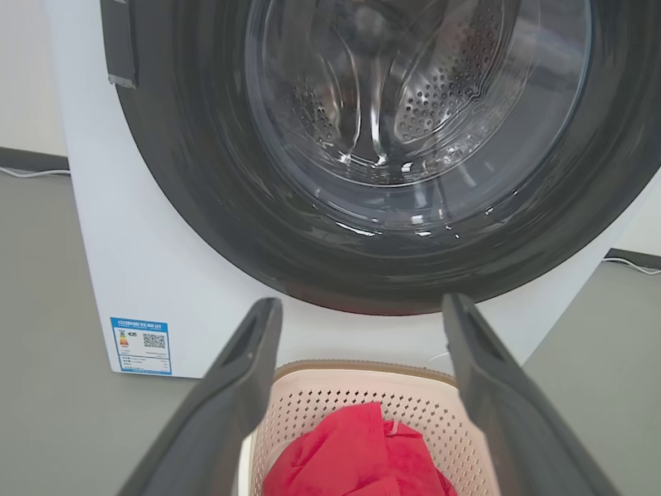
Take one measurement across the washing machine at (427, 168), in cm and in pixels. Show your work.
Actual span ≈ 57.0 cm
Opposite edges: (71, 168), (658, 168)
Span in pixels = 658 − 71 = 587 px
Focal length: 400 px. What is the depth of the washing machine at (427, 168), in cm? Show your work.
Depth = focal length × actual span ÷ span in pixels = 400 × 57.0 ÷ 587 = 38.8 cm
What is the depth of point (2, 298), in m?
0.643
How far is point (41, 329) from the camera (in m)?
0.615
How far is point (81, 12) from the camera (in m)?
0.304
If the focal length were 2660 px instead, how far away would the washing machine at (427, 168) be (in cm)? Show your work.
Depth = focal length × actual span ÷ span in pixels = 2660 × 57.0 ÷ 587 = 258.3 cm
